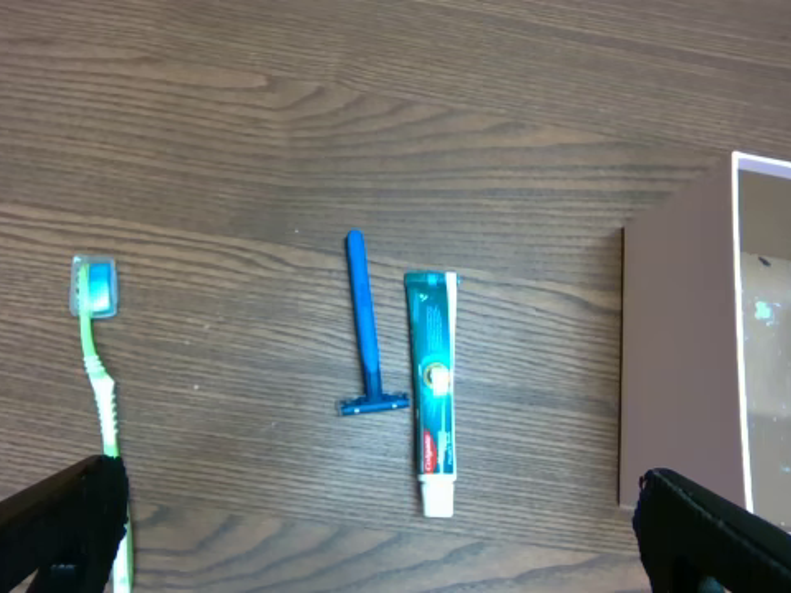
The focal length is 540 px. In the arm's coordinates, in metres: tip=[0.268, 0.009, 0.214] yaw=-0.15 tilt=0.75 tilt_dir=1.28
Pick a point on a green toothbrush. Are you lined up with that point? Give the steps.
Green toothbrush: at (102, 379)
Spot straight below the gripper: (327, 464)
Error right in the picture ≈ -0.127 m
Error up in the picture ≈ 0.045 m
Picture right, in the arm's axes = (cos(yaw), sin(yaw)) = (cos(-0.15), sin(-0.15)) = (0.989, -0.149)
Picture up, in the arm's axes = (-sin(yaw), cos(yaw)) = (0.149, 0.989)
Move = error right × picture right + error up × picture up = -0.127 × (0.989, -0.149) + 0.045 × (0.149, 0.989) = (-0.119, 0.063) m
New position = tip + move = (0.268, 0.009) + (-0.119, 0.063) = (0.149, 0.072) m
Distance to move = √((-0.119)² + 0.063²) = 0.135 m
Lined up (within 0.02 m)? 0.135 ≥ 0.02, so no
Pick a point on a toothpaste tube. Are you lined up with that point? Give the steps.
Toothpaste tube: at (430, 387)
Spot straight below the gripper: (327, 464)
Error right in the picture ≈ 0.057 m
Error up in the picture ≈ 0.043 m
Picture right, in the arm's axes = (cos(yaw), sin(yaw)) = (cos(-0.15), sin(-0.15)) = (0.989, -0.149)
Picture up, in the arm's axes = (-sin(yaw), cos(yaw)) = (0.149, 0.989)
Move = error right × picture right + error up × picture up = 0.057 × (0.989, -0.149) + 0.043 × (0.149, 0.989) = (0.063, 0.034) m
New position = tip + move = (0.268, 0.009) + (0.063, 0.034) = (0.331, 0.043) m
Distance to move = √(0.063² + 0.034²) = 0.072 m
Lined up (within 0.02 m)? 0.072 ≥ 0.02, so no
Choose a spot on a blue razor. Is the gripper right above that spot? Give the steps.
Blue razor: at (363, 322)
Spot straight below the gripper: (327, 464)
Error right in the picture ≈ 0.018 m
Error up in the picture ≈ 0.082 m
Picture right, in the arm's axes = (cos(yaw), sin(yaw)) = (cos(-0.15), sin(-0.15)) = (0.989, -0.149)
Picture up, in the arm's axes = (-sin(yaw), cos(yaw)) = (0.149, 0.989)
Move = error right × picture right + error up × picture up = 0.018 × (0.989, -0.149) + 0.082 × (0.149, 0.989) = (0.030, 0.078) m
New position = tip + move = (0.268, 0.009) + (0.030, 0.078) = (0.298, 0.087) m
Distance to move = √(0.030² + 0.078²) = 0.084 m
Lined up (within 0.02 m)? 0.084 ≥ 0.02, so no
